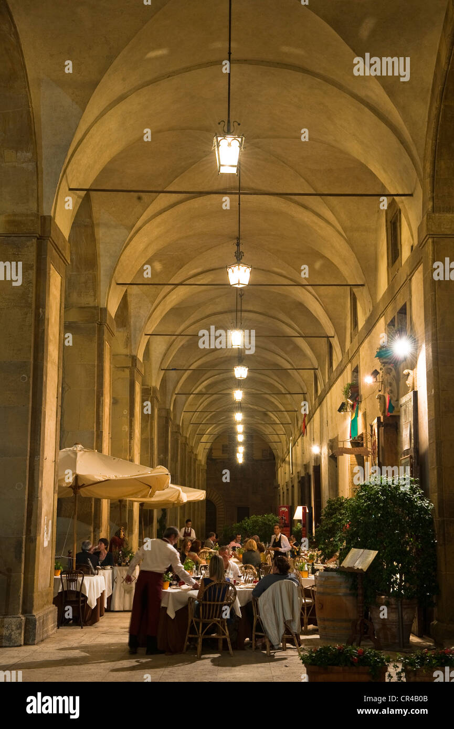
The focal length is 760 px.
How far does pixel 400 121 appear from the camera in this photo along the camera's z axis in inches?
385

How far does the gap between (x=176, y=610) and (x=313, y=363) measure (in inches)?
684

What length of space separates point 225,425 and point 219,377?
1604 centimetres

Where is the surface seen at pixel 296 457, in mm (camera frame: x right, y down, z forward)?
(3216, 4267, 34781)

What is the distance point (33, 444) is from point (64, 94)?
4.36 m

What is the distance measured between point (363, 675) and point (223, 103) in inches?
351

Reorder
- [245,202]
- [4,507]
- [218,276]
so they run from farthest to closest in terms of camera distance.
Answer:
[218,276] → [245,202] → [4,507]

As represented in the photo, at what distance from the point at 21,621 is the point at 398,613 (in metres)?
4.22

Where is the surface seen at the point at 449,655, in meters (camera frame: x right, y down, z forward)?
(1.34, 1.76, 4.55)

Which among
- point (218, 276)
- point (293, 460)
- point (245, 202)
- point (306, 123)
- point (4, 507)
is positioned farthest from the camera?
point (293, 460)

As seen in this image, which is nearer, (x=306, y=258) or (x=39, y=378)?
(x=39, y=378)

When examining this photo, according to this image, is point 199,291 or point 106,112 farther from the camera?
point 199,291

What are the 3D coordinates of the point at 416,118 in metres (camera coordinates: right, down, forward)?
(2.41, -3.13, 9.58)

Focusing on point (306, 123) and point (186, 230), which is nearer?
point (306, 123)

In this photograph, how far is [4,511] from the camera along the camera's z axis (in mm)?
8773

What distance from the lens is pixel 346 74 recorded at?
977cm

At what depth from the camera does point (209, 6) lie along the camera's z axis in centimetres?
897

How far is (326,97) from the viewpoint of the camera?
417 inches

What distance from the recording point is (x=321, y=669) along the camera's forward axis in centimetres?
485

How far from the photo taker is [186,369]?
2430cm

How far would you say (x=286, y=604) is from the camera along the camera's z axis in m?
8.23

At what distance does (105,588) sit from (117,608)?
1279 mm
